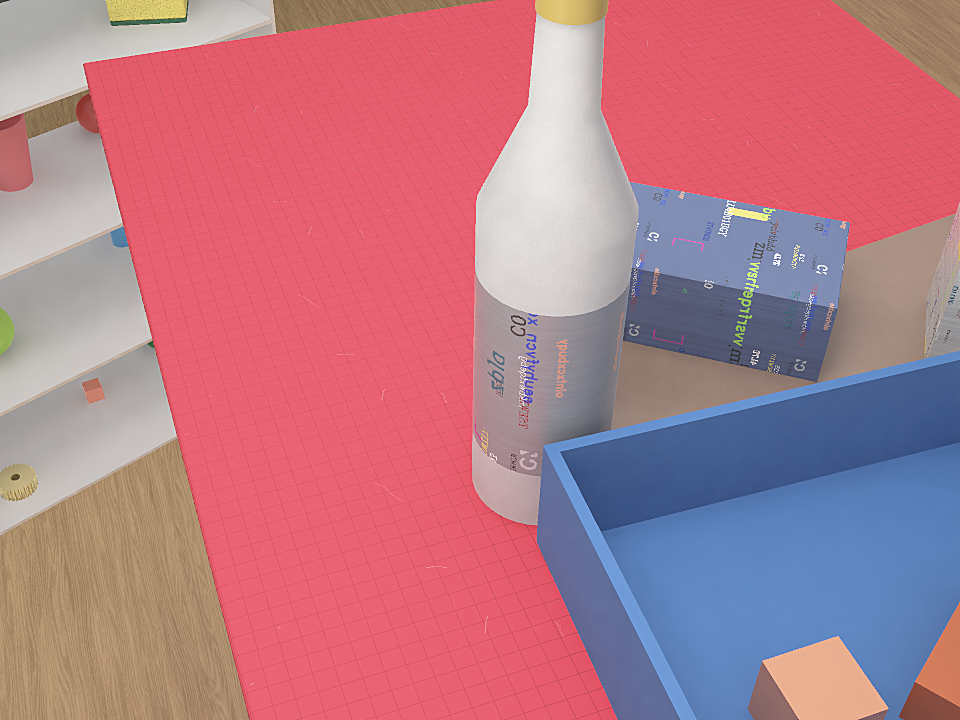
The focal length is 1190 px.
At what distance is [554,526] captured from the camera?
23.77 inches

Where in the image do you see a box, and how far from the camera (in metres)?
(734, 281), 0.717 metres

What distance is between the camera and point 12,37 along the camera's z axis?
1534 millimetres

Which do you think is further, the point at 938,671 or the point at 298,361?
the point at 298,361

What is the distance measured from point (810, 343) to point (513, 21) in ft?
1.690

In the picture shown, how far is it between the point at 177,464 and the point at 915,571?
1.392 m

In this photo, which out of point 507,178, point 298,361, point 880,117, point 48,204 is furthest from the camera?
point 48,204

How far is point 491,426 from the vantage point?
0.618 meters

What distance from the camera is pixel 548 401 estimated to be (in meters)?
0.589

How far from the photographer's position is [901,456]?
0.691 meters

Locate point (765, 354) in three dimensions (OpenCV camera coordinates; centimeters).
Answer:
(17.8, -0.3, 73.9)

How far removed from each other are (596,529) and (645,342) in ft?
0.762

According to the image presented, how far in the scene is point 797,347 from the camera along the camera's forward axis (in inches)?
28.66

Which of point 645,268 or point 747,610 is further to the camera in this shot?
point 645,268

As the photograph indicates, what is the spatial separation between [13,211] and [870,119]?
1.137 m

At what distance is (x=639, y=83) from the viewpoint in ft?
3.347

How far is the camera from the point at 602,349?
0.577 metres

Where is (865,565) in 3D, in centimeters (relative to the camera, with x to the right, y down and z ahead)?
(20.5, 10.9, 63.2)
